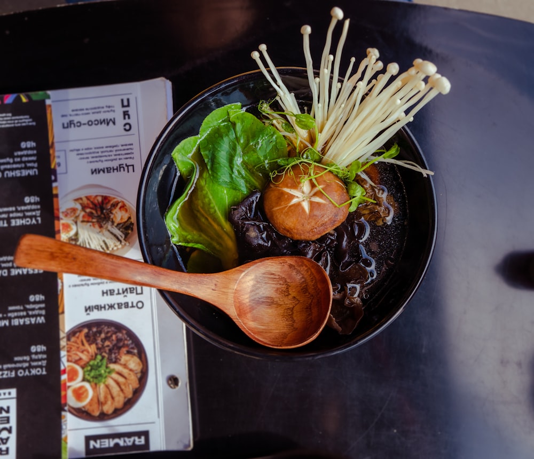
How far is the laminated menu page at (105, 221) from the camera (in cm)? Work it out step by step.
Edge pixels: (110, 85), (131, 452)
Physical size ≈ 26.3 cm
Size in pixels = √((131 − 110)² + (452 − 85)²) = 368 px
Focal length ≈ 520 px
Depth = focal length × physical size ÷ size in pixels = 520 × 26.3 ÷ 368 = 37.2 cm
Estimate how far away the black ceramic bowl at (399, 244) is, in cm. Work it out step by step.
Edge pixels: (136, 212), (436, 212)
Physical size ≈ 18.3 cm
Size in pixels = 436 − 136 = 300 px
Depth = focal length × physical size ÷ size in pixels = 520 × 18.3 ÷ 300 = 31.7 cm
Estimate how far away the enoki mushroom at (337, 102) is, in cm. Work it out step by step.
Edge pixels: (269, 82), (450, 84)
Physical size ≈ 10.8 cm
Size in pixels = √((450 − 269)² + (84 − 82)²) = 181 px
Depth = focal length × physical size ÷ size in pixels = 520 × 10.8 ÷ 181 = 31.0 cm
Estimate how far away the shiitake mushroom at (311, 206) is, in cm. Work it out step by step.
Edge pixels: (263, 201), (350, 201)
Physical size ≈ 5.3 cm
Size in pixels = 350 − 263 = 87 px
Depth = focal length × physical size ÷ size in pixels = 520 × 5.3 ÷ 87 = 31.7 cm
